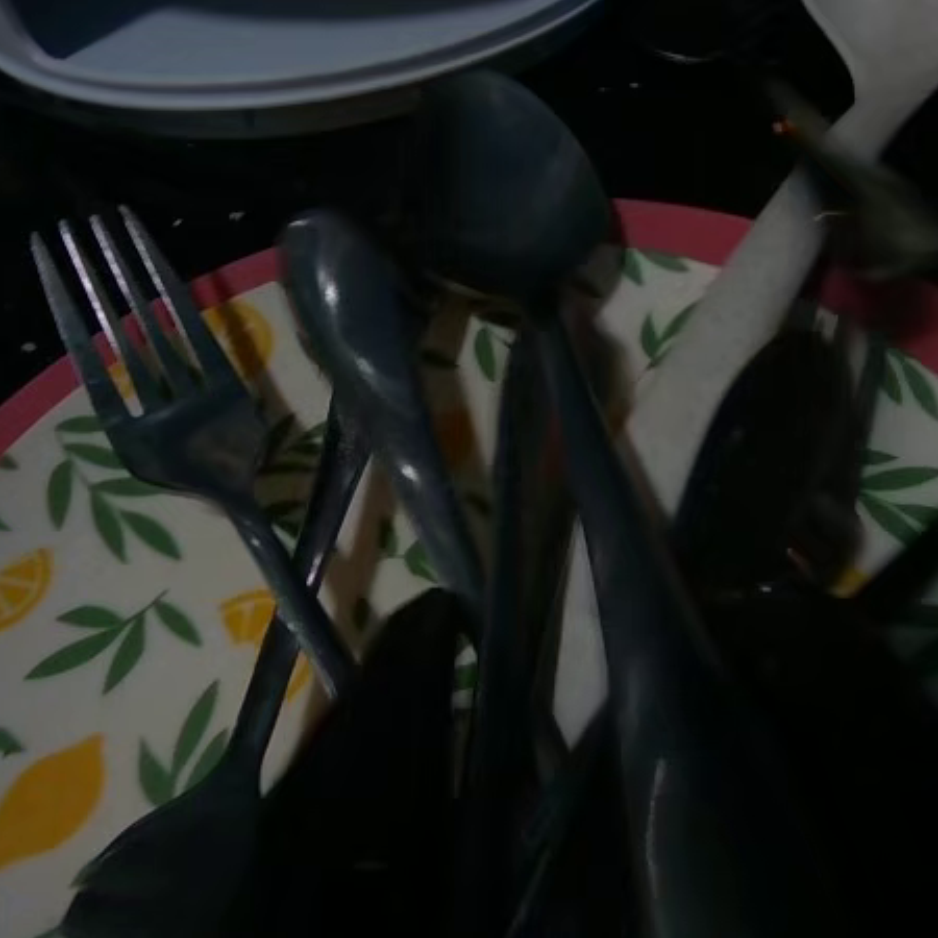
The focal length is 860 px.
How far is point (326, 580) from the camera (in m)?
0.13
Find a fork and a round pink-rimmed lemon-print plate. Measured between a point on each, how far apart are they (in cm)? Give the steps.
Fork: pixel (194, 440), depth ≈ 13.0 cm
Round pink-rimmed lemon-print plate: pixel (59, 618), depth ≈ 13.8 cm
Difference across the image ≈ 3.8 cm
Depth difference = 13.8 - 13.0 = 0.8 cm
Total distance = sqrt(difference across the image^2 + depth difference^2) = sqrt(3.8^2 + 0.8^2) = 3.9 cm
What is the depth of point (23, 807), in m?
0.12
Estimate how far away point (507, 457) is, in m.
0.13
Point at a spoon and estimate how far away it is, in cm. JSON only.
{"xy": [736, 899], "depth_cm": 6.4}
